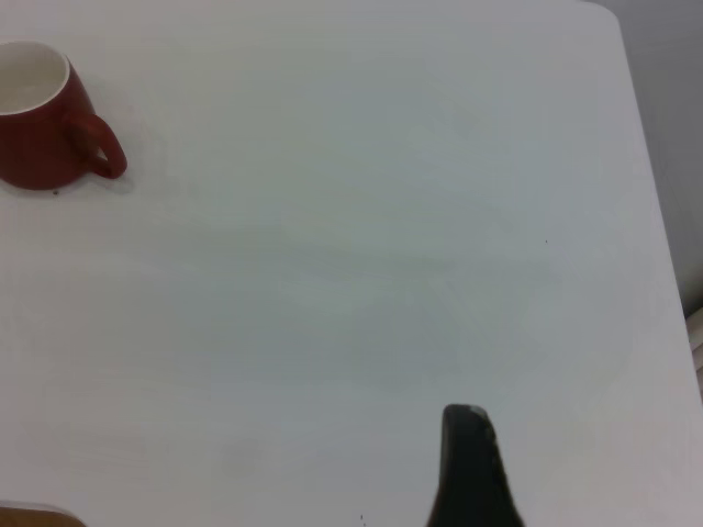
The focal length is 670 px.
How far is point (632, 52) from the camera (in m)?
0.730
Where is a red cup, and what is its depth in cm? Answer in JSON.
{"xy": [52, 134], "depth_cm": 49.6}
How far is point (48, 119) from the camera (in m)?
0.484
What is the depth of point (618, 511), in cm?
45.4
